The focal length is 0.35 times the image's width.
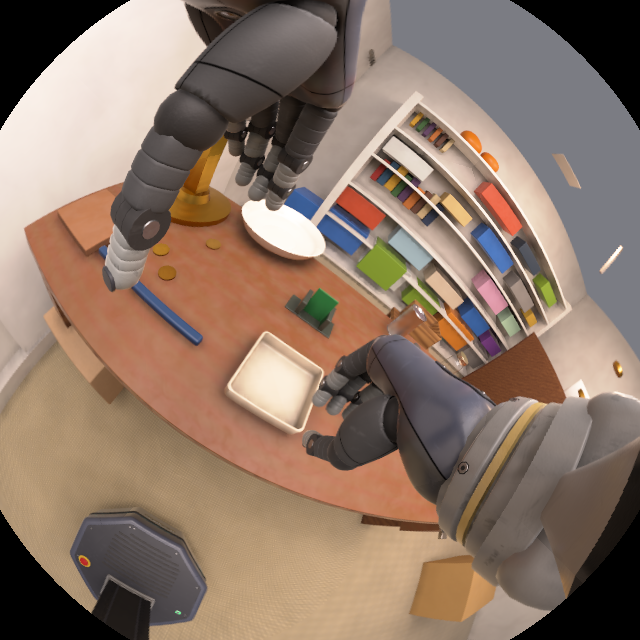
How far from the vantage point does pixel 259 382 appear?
396mm

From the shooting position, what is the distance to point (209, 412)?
31.5 centimetres

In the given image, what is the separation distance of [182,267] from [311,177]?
2.58 metres

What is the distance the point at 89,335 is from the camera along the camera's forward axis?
240 millimetres

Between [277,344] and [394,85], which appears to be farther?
[394,85]

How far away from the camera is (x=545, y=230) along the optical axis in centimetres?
172.2

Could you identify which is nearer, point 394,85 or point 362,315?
point 362,315

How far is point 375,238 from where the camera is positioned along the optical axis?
238.7 centimetres

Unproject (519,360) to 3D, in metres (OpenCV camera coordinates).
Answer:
(2.441, 0.495, 1.946)

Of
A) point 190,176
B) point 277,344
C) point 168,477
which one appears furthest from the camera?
point 168,477

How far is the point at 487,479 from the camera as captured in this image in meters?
0.04

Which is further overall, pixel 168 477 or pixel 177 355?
pixel 168 477

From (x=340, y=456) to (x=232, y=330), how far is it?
1.254 feet

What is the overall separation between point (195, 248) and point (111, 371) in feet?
1.18

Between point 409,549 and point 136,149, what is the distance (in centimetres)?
282.1

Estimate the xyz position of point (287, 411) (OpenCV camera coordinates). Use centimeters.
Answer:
(-6.1, 17.1, 39.3)

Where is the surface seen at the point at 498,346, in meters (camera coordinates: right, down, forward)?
(2.537, 0.377, 2.469)

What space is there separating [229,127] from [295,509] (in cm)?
134.9

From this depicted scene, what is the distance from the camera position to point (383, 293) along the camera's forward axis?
8.695ft

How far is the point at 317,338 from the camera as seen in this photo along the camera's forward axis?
55.7 cm

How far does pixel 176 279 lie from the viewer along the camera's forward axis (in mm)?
413

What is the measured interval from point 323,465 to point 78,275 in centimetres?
63.1

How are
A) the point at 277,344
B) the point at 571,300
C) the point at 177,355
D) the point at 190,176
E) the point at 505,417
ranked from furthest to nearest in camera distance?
1. the point at 571,300
2. the point at 190,176
3. the point at 277,344
4. the point at 177,355
5. the point at 505,417
